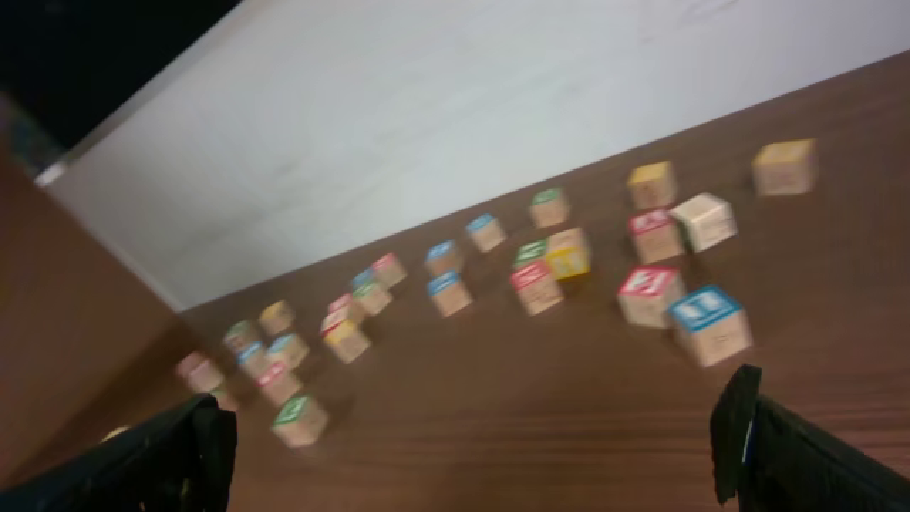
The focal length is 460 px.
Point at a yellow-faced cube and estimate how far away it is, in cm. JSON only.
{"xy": [651, 184], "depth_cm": 43.4}
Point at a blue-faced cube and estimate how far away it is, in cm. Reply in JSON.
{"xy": [708, 315], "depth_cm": 27.2}
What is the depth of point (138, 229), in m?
0.93
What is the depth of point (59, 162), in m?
0.89
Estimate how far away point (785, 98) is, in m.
0.49
